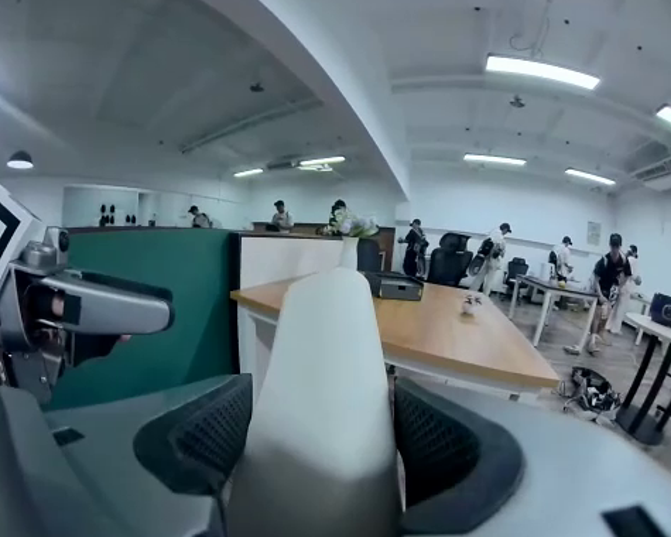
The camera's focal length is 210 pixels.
I need the actual distance from the spot at pixel x=171, y=313 to the wooden table at x=476, y=331, not the on-screen one. Answer in cm. Roughly is fine. Leave out the unit.
=> 76
Report the depth value at the spot at pixel x=375, y=181. Answer in cm. Roughly is fine. Leave out the unit.
=> 543
Which of the spot at pixel x=257, y=427 and the wooden table at x=476, y=331 is at the greater distance from the camera?
=> wooden table at x=476, y=331
So how far is the spot at pixel x=160, y=263 from the spot at pixel x=370, y=194 (cm)? Roughly is fine. Leave out the unit.
=> 556
does the spot at pixel x=431, y=288 exceed 210 cm in distance from the camera
Write 1 for yes and 0 for no.
=> 0
Guess how far the spot at pixel x=370, y=194 is from the lens. Answer in cm. Roughly is fine. Leave out the unit.
=> 551
